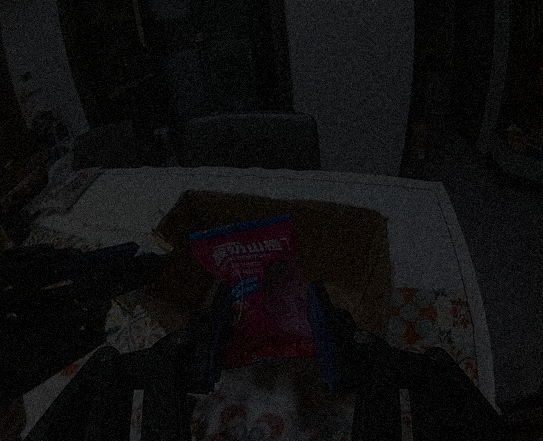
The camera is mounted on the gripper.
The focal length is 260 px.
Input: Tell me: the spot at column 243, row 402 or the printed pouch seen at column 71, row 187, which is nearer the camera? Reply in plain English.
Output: Between the spot at column 243, row 402 and the printed pouch seen at column 71, row 187, the one that comes first in depth is the spot at column 243, row 402.
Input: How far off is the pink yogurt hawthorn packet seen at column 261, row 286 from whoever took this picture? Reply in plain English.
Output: The pink yogurt hawthorn packet seen at column 261, row 286 is at a depth of 4.6 inches.
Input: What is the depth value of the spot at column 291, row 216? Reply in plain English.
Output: The distance from the camera to the spot at column 291, row 216 is 11.1 inches.
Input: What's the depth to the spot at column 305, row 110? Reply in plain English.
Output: From where the picture was taken, the spot at column 305, row 110 is about 48.4 inches away.
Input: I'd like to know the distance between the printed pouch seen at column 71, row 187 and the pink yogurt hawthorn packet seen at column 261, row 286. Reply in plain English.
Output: The Euclidean distance from the printed pouch seen at column 71, row 187 to the pink yogurt hawthorn packet seen at column 261, row 286 measures 31.1 inches.
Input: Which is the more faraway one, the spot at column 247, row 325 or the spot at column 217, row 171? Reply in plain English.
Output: As for the spot at column 247, row 325 and the spot at column 217, row 171, the farther away is the spot at column 217, row 171.
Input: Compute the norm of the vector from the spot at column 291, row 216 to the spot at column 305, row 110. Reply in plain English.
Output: Straight-line distance, the spot at column 291, row 216 to the spot at column 305, row 110: 43.7 inches.
